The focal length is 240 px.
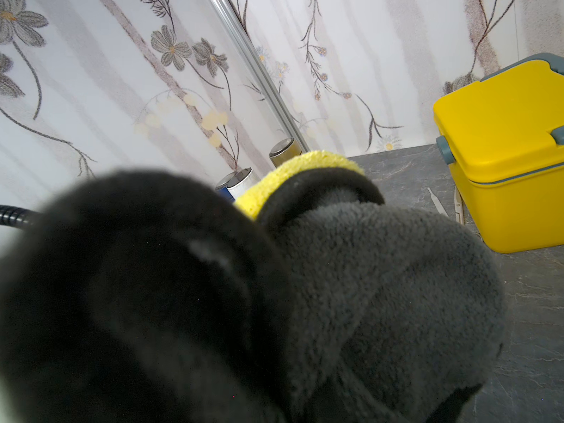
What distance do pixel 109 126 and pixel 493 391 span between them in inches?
30.61

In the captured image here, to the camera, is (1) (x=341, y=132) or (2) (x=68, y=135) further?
(1) (x=341, y=132)

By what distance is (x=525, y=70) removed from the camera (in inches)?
12.40

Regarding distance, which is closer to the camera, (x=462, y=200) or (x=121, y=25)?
(x=462, y=200)

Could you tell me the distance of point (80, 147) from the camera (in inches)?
20.82

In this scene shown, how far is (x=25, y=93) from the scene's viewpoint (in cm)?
47.2

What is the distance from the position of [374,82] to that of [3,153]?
81.1cm

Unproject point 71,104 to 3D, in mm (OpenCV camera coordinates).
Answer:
(-455, -217, 513)

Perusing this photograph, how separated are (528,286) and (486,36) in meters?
0.414

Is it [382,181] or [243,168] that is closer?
[382,181]

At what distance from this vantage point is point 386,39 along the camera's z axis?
0.522 meters

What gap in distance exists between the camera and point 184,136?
2.146ft

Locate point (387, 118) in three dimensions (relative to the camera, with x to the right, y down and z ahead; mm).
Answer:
(285, -236, 637)

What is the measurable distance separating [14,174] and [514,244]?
85.1 centimetres

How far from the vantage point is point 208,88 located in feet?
2.234

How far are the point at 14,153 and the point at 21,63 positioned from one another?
163mm

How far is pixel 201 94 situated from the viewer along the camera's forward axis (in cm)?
67.1

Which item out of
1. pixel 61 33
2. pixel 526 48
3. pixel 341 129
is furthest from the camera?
pixel 341 129

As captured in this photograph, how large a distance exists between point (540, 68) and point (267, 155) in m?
0.637

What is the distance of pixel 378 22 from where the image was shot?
0.509 meters

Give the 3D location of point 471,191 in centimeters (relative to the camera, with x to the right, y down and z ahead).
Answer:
(23.5, -2.3, 29.1)

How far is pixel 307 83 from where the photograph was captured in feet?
2.340

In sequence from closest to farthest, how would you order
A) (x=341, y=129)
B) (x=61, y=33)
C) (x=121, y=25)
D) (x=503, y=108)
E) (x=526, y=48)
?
(x=503, y=108)
(x=526, y=48)
(x=61, y=33)
(x=121, y=25)
(x=341, y=129)
